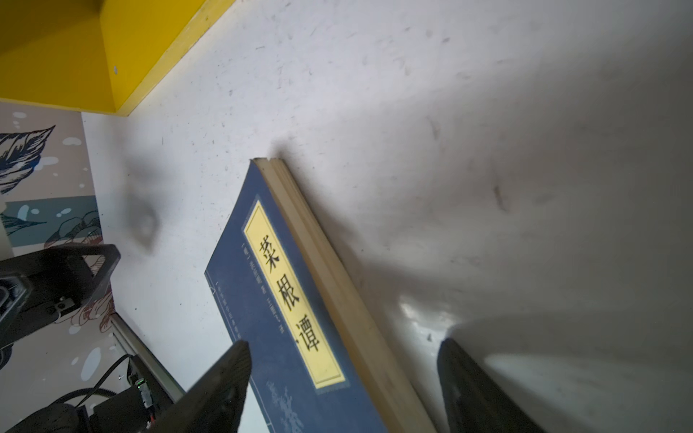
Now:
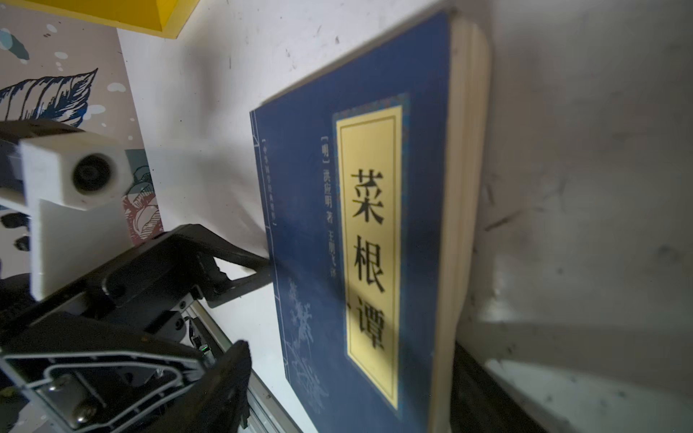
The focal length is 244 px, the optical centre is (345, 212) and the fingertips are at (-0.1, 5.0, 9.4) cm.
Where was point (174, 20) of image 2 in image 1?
[126, 106]
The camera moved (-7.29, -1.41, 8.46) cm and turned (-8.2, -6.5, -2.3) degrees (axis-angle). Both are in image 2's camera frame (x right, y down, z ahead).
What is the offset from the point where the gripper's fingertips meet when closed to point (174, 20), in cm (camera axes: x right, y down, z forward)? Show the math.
In image 1: (126, 106)
Lens distortion: small
With the camera's turn undone = (126, 106) rotated by (8.2, 6.5, 2.3) degrees = (163, 65)
Parallax in y = 65 − 20 = 45 px
Pixels from centre = 65 − 212 = -147 px
Depth = (focal length × move down − pixels from centre × move ahead) / parallax = (244 × (-1.41) − (-147) × 8.46) / 45 = (-344.04 − (-1243.62)) / 45 = 899.58 / 45 = 20.0 cm
Right of the camera ≈ -14.0 cm
Down from the camera ≈ -14.8 cm
From the fingertips = (right, down, depth) − fingertips = (-14.0, -14.8, 20.0) − (-0.1, 5.0, 9.4) = (-13.9, -19.8, 10.6) cm
Between the fingers? no
